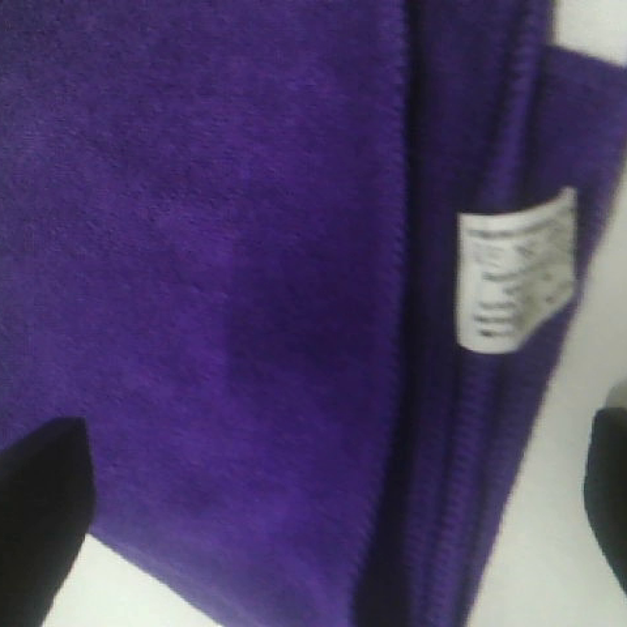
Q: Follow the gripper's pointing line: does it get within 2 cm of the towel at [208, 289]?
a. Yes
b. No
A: b. No
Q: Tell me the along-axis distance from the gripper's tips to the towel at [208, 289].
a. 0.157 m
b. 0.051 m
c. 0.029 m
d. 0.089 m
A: c. 0.029 m
